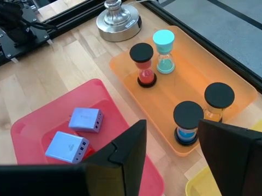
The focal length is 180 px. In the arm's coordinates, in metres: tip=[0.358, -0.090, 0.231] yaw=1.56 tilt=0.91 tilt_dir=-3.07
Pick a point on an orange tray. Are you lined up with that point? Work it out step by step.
Orange tray: at (235, 81)
Spot straight below the gripper: (179, 178)
Error right in the picture: about 0.138 m
Error up in the picture: about 0.198 m
Picture right, in the arm's axes = (cos(yaw), sin(yaw)) = (cos(1.56), sin(1.56)) = (0.011, 1.000)
Picture up, in the arm's axes = (-sin(yaw), cos(yaw)) = (-1.000, 0.011)
Move = error right * picture right + error up * picture up = 0.138 * (0.011, 1.000) + 0.198 * (-1.000, 0.011) = (-0.196, 0.140) m
New position = tip + move = (0.358, -0.090) + (-0.196, 0.140) = (0.162, 0.050) m
Length of the move = sqrt((-0.196)^2 + 0.140^2) = 0.241 m
Lined up (within 0.02 m)? 0.241 >= 0.02, so no
